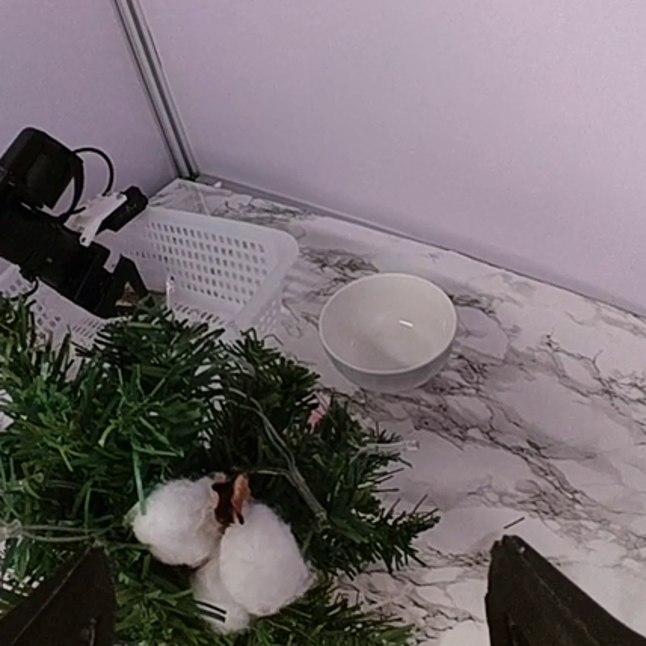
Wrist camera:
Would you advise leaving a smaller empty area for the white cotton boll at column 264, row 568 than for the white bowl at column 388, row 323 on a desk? yes
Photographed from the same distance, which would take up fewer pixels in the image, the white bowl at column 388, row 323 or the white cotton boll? the white cotton boll
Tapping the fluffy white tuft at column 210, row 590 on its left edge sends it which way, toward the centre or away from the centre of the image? toward the centre
